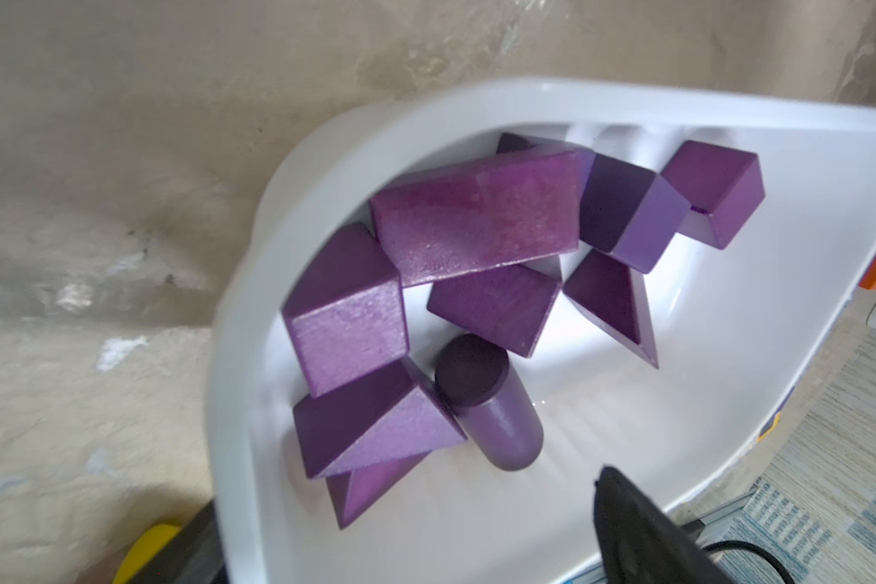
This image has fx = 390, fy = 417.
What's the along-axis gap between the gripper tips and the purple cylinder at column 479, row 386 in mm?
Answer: Roughly 40mm.
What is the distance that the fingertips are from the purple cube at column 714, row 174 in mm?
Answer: 144mm in a straight line.
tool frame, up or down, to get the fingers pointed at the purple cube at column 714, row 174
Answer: You'd move up.
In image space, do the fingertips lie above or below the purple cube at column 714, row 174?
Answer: In the picture, the fingertips are below the purple cube at column 714, row 174.
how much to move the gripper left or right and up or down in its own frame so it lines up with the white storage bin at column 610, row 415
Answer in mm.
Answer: Go 90mm right and 63mm down.
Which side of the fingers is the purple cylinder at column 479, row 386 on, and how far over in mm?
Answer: Roughly 16mm right for the purple cylinder at column 479, row 386.
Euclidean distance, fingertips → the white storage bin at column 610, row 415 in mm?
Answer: Close to 136mm.
